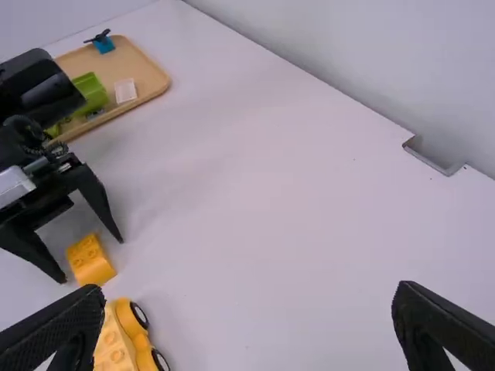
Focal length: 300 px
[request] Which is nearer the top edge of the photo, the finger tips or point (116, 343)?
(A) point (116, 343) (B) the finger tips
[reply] (B) the finger tips
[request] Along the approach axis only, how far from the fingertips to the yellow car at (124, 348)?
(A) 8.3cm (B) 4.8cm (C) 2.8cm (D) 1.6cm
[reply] (A) 8.3cm
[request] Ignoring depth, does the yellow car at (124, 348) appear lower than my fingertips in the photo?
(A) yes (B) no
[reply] (A) yes
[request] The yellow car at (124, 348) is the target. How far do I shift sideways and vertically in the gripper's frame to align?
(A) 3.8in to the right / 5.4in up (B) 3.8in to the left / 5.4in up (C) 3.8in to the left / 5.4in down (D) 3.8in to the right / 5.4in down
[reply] (C) 3.8in to the left / 5.4in down
